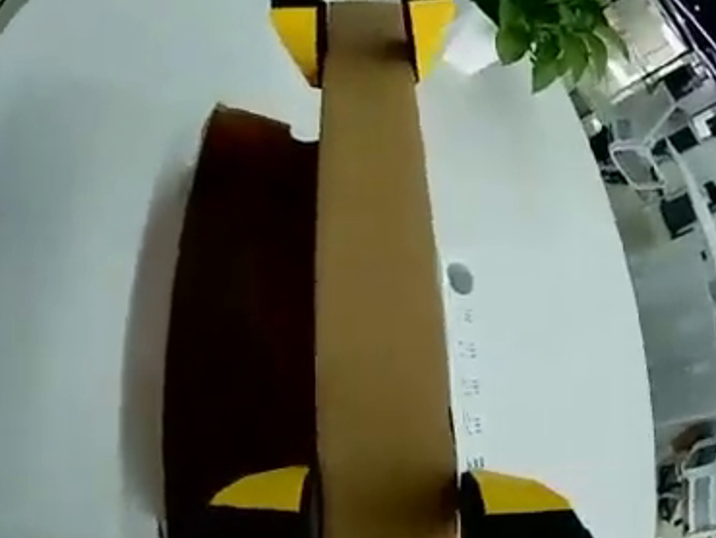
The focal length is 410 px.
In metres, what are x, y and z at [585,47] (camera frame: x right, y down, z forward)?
(0.345, -0.349, 0.493)

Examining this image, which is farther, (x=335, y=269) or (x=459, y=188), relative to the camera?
(x=459, y=188)

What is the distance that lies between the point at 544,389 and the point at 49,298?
0.576 m

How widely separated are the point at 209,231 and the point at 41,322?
0.517ft

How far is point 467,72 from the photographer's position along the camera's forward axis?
703 mm

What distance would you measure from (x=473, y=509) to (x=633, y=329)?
910mm

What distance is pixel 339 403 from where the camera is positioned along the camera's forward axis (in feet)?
0.370

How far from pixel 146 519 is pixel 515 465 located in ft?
1.338

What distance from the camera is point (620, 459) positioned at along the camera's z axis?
22.81 inches

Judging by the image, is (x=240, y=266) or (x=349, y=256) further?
(x=240, y=266)

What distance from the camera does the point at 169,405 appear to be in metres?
0.262

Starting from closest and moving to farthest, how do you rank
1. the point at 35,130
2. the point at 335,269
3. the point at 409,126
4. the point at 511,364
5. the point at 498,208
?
1. the point at 335,269
2. the point at 409,126
3. the point at 35,130
4. the point at 511,364
5. the point at 498,208

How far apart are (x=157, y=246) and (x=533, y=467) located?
1.623 feet

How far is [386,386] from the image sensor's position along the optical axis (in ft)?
0.377

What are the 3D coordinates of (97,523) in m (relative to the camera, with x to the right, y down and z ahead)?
(-0.188, 0.176, 0.204)

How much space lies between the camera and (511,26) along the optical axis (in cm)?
51.0

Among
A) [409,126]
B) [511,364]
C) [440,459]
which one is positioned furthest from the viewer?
[511,364]

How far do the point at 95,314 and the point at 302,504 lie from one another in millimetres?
257

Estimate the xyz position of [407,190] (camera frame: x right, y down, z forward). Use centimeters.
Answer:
(1.7, -2.8, 14.2)

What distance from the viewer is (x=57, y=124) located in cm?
28.2

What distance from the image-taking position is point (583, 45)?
492mm

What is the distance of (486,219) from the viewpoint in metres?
0.557

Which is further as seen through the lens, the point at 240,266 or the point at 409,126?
the point at 240,266
